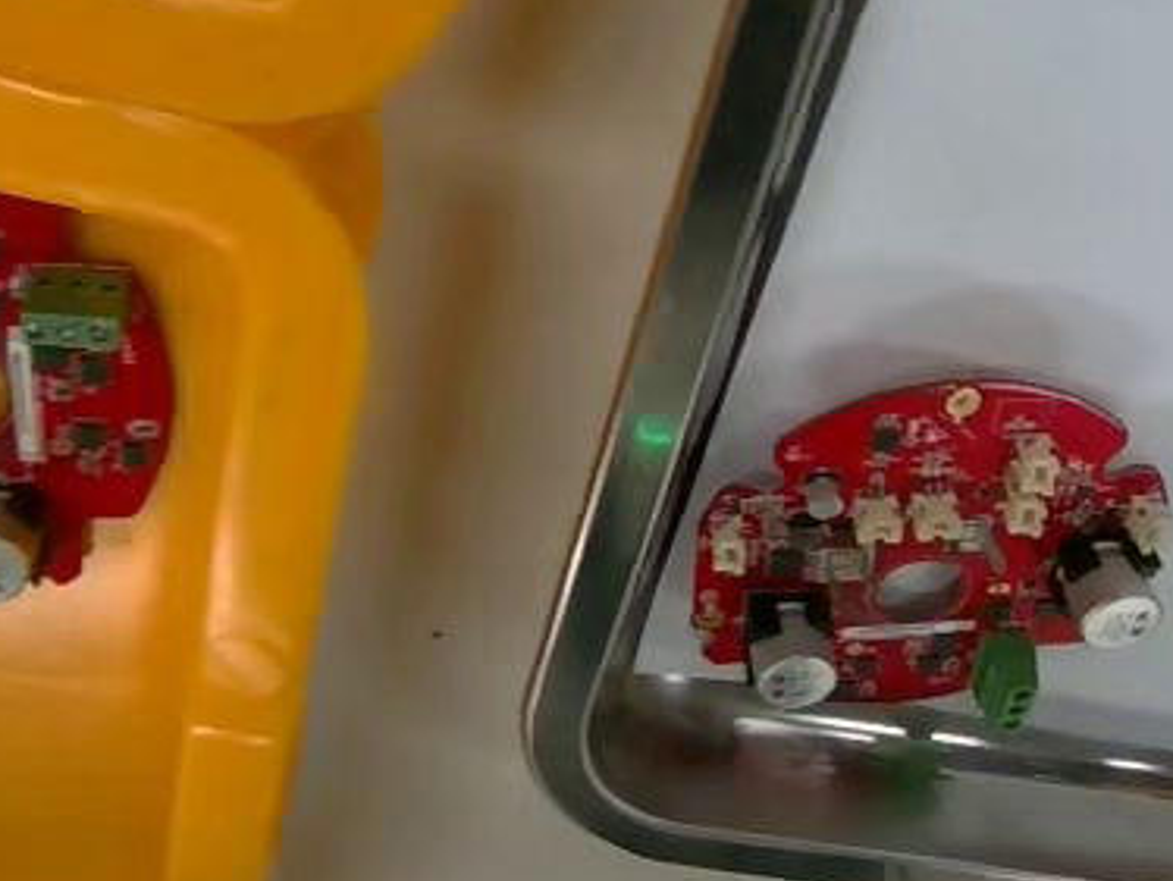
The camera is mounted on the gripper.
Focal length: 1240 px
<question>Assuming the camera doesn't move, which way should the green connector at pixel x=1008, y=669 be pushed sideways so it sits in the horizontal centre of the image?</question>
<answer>left</answer>
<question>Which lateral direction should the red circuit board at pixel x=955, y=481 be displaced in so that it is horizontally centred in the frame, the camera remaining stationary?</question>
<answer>left</answer>
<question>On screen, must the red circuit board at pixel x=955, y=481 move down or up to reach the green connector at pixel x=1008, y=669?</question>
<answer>down</answer>
